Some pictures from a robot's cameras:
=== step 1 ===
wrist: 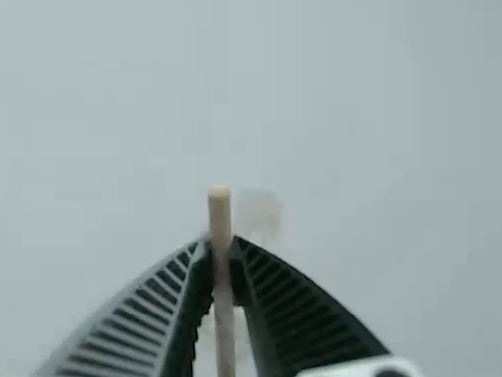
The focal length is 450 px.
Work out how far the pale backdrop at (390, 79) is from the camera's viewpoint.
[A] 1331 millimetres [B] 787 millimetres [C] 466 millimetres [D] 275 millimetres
C
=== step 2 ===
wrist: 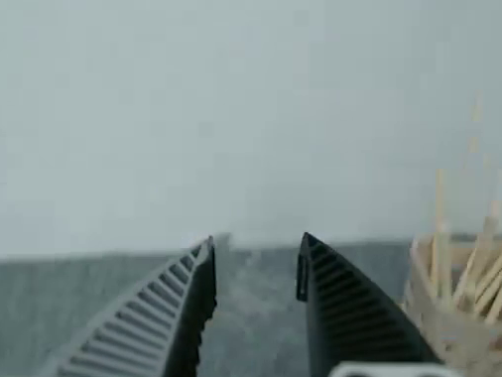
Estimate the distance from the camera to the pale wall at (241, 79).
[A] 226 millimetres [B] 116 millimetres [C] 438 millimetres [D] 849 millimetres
C
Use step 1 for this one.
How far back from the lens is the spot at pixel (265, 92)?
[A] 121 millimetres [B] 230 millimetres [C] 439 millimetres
C
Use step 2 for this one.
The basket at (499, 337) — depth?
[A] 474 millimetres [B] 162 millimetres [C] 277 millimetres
C
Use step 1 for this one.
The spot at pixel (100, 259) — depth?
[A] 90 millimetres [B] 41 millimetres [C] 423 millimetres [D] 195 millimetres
C
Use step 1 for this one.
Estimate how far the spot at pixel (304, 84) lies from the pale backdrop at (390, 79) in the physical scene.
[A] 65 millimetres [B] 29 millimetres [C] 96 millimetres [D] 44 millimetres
C
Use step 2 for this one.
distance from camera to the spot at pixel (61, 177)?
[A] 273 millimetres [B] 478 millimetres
B
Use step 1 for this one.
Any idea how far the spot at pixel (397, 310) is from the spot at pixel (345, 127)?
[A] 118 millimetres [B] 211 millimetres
B
